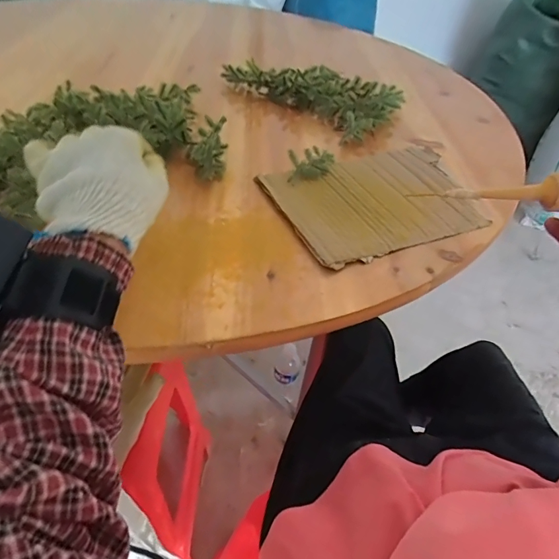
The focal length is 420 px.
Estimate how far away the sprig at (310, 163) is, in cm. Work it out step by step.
Edges: (289, 157), (334, 157)
Actual size: about 5.6 cm
Apparent size = 334 - 289 = 45 px
Distance from the camera = focal length * actual size / apparent size = 420 * 5.6 / 45 = 52.3 cm
